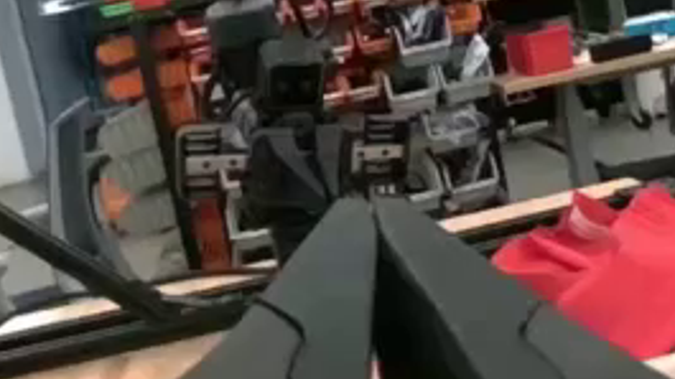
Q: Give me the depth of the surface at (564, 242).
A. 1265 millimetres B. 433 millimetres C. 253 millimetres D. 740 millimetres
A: D. 740 millimetres
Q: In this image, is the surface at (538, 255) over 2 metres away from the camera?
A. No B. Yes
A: A. No
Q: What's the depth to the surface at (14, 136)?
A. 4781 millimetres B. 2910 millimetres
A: A. 4781 millimetres
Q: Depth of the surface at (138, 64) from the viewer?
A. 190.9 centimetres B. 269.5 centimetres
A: B. 269.5 centimetres
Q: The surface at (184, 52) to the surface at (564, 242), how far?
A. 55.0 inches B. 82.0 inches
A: B. 82.0 inches
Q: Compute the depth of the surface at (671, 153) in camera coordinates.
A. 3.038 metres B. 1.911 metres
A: A. 3.038 metres
